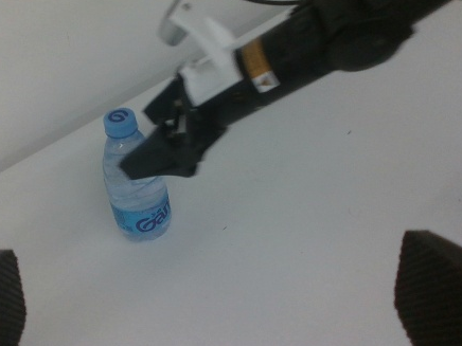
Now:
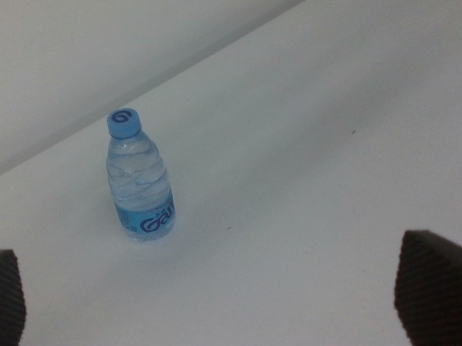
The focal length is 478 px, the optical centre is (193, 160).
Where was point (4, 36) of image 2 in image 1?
[1, 35]
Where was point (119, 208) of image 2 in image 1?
[114, 208]
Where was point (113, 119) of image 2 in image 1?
[110, 118]
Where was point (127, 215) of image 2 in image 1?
[123, 215]
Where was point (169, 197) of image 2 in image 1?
[164, 197]
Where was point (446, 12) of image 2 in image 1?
[442, 13]
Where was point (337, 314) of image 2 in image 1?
[332, 314]
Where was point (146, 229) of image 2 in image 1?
[142, 228]
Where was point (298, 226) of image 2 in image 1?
[294, 226]
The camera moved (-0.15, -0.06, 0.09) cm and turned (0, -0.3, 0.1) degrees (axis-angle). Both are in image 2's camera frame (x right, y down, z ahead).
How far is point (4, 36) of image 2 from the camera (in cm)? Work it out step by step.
Same point in image 1: (1, 35)
Lens distortion: small
With the camera's turn undone = (1, 35) rotated by (0, 0.3, -0.1) degrees = (4, 36)
Shift in x = 4 − 4 = 0 px, too small to triangulate
Depth by eye ≈ 62.0 cm
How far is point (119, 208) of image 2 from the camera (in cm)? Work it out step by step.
Same point in image 1: (114, 208)
Lens distortion: small
With the camera's turn undone = (114, 208) rotated by (0, 0.3, -0.1) degrees = (117, 208)
Shift in x = 117 − 119 = -2 px, too small to triangulate
Depth by eye ≈ 52.2 cm
